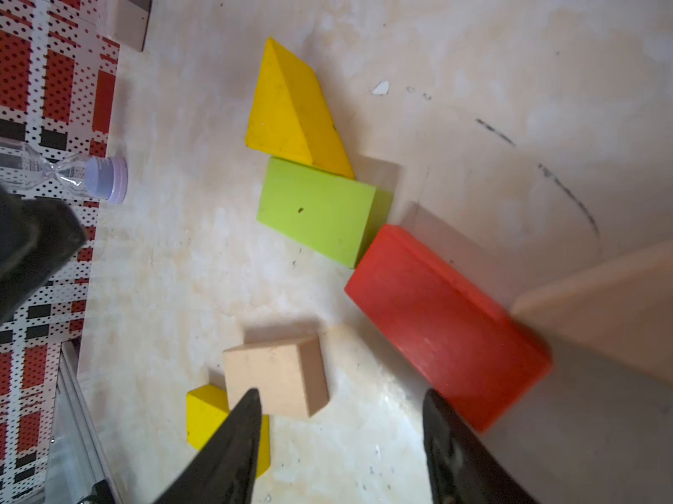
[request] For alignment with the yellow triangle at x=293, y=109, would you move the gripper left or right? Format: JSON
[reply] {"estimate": "left"}
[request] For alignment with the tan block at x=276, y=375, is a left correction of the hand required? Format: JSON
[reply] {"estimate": true}
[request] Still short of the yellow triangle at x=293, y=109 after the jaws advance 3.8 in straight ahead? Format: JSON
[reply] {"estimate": false}
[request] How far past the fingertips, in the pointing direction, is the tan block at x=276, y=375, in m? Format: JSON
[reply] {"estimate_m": 0.030}
